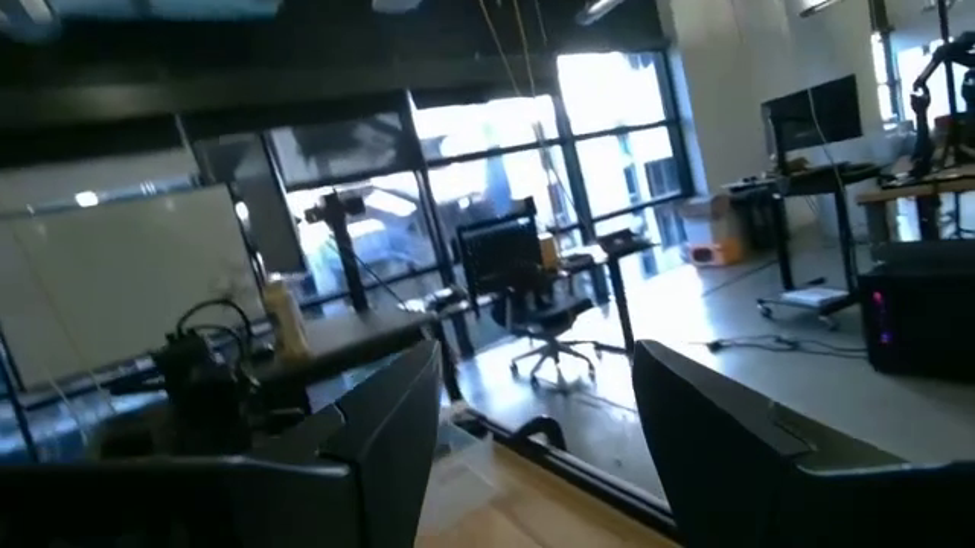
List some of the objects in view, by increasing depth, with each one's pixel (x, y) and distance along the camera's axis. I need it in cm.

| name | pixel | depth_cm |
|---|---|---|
| black standing desk | [338, 344] | 117.2 |
| black computer tower | [917, 308] | 231.9 |
| black computer monitor | [492, 254] | 273.0 |
| black office chair | [500, 256] | 276.4 |
| whiteboard | [83, 289] | 284.5 |
| cardboard box | [547, 242] | 305.6 |
| black computer monitor | [829, 110] | 308.6 |
| black standing desk | [575, 262] | 310.8 |
| black standing desk | [817, 181] | 313.4 |
| cardboard box | [728, 251] | 546.6 |
| cardboard box | [710, 219] | 549.3 |

